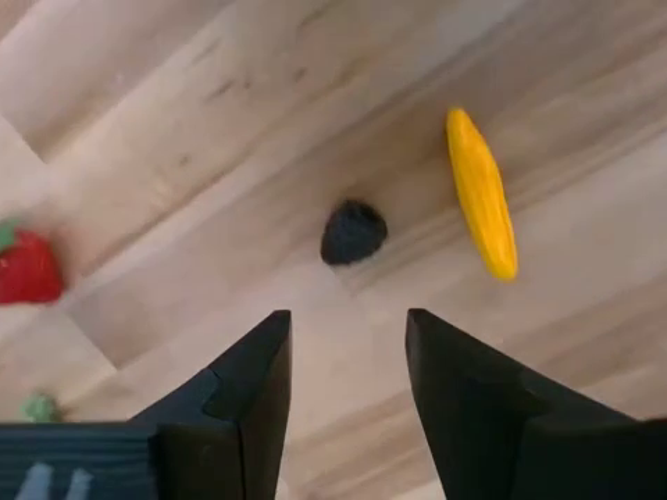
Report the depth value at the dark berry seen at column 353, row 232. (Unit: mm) 165 mm
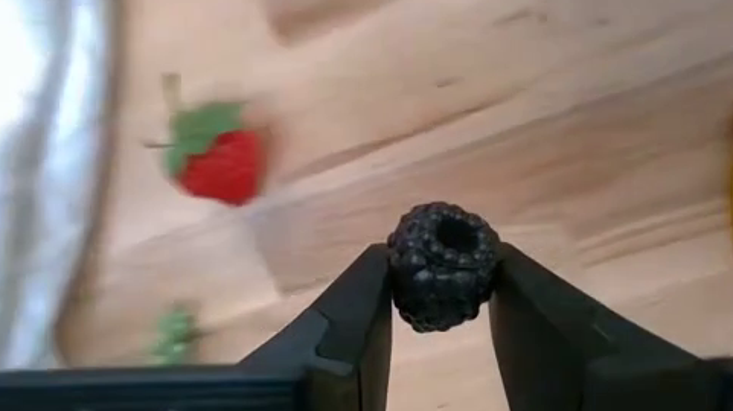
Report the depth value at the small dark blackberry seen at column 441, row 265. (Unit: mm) 96 mm
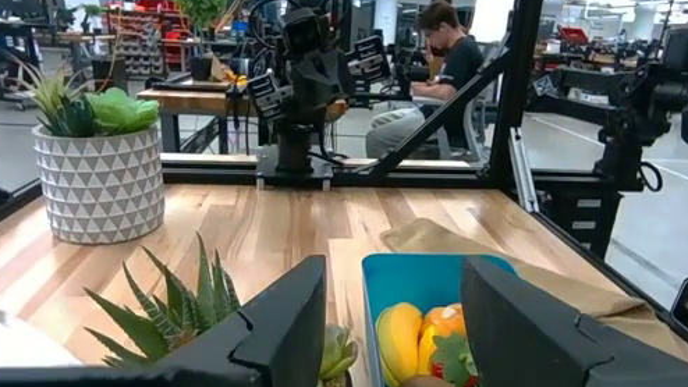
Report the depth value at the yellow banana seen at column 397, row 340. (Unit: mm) 336 mm
